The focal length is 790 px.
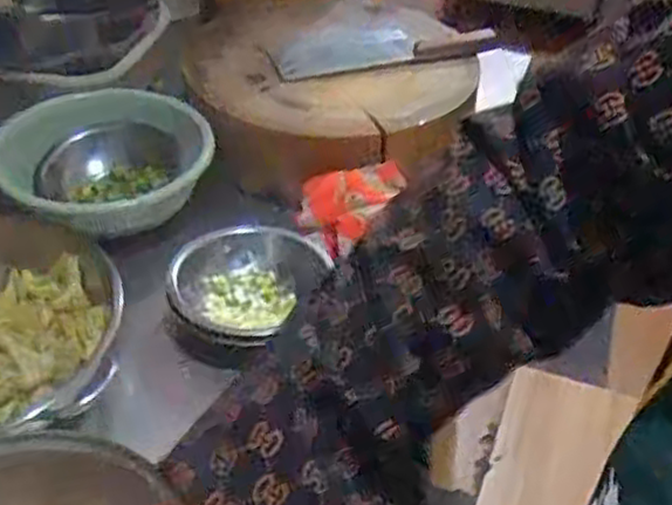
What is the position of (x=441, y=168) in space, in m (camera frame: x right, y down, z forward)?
(0.049, -0.039, 0.371)

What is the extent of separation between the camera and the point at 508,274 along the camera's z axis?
1.171 ft

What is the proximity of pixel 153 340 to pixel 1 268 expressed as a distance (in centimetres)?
17.0

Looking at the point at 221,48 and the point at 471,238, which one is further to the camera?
the point at 221,48

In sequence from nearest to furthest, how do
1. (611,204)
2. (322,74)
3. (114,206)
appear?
1. (611,204)
2. (114,206)
3. (322,74)

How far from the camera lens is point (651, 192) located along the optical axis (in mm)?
333

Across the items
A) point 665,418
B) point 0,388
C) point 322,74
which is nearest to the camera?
point 665,418

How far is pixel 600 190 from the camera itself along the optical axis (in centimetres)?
34.0

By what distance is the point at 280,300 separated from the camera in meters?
0.853

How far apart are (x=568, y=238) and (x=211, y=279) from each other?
0.557 m

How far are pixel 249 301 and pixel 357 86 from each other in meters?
0.363

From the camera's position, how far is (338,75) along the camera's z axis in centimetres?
106.9

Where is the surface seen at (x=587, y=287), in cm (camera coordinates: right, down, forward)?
(11.4, 1.6, 35.9)

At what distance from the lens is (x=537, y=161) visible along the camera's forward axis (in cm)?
34.8

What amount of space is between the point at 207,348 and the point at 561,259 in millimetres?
489

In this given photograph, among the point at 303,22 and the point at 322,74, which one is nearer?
the point at 322,74

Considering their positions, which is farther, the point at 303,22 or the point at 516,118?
the point at 303,22

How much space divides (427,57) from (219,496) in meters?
0.887

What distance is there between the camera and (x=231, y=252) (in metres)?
0.874

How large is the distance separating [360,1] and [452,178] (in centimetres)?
97.0

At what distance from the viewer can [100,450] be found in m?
0.615

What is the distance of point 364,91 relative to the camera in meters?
1.049

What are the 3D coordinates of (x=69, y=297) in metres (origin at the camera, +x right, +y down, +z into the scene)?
(-0.273, 0.046, 0.821)
